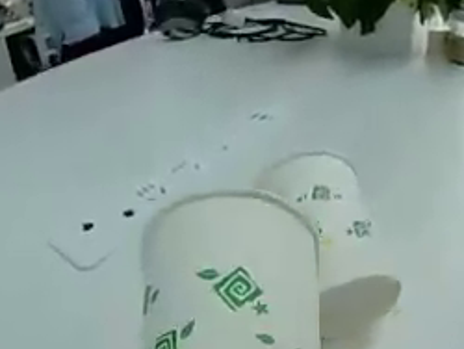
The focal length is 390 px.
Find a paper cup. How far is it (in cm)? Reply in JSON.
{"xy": [229, 329], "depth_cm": 9.8}
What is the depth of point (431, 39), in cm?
63.2
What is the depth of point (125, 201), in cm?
32.2
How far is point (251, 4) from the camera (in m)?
1.387
